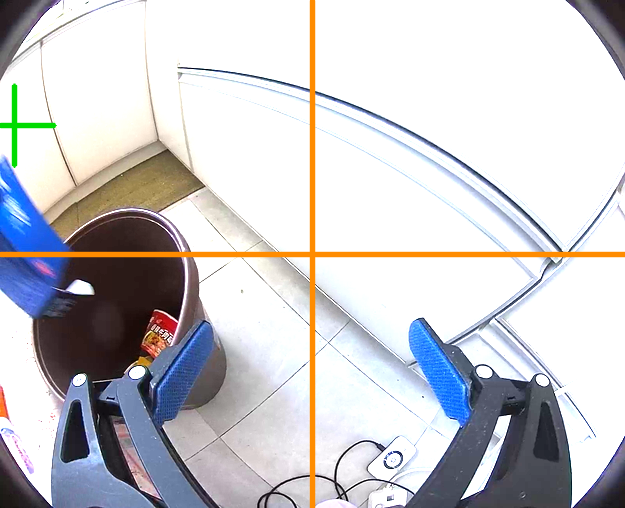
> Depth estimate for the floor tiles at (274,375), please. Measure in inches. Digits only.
16.4
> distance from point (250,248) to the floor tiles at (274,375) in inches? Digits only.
12.4
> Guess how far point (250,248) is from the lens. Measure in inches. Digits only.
23.3
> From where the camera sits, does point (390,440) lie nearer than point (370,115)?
no
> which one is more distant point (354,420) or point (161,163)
point (161,163)
